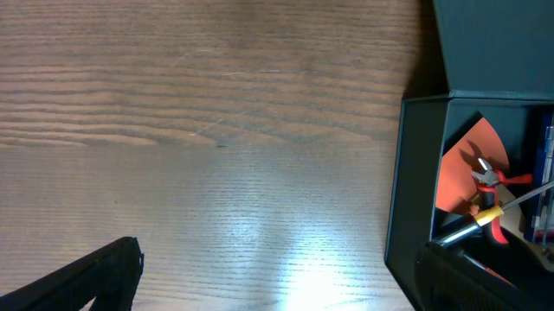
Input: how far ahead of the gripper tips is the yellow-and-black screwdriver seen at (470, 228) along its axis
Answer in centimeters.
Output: 13.6 cm.
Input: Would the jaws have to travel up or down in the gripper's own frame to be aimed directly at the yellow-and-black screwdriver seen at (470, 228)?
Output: Down.
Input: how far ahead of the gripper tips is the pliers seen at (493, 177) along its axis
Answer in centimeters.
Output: 15.2 cm.
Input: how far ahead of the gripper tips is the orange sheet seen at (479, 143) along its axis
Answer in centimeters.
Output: 18.1 cm.
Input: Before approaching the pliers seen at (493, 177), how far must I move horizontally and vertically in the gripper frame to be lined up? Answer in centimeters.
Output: Right 19.9 cm / down 5.9 cm.
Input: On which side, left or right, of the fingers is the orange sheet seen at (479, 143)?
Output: Right.
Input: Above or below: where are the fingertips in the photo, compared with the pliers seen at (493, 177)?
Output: Below.
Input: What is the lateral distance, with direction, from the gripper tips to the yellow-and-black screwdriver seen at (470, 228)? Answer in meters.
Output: Right 0.181 m.
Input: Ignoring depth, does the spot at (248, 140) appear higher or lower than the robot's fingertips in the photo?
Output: Higher.
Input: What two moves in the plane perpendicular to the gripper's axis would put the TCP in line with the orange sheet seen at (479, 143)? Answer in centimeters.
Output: Right 19.8 cm / down 3.8 cm.
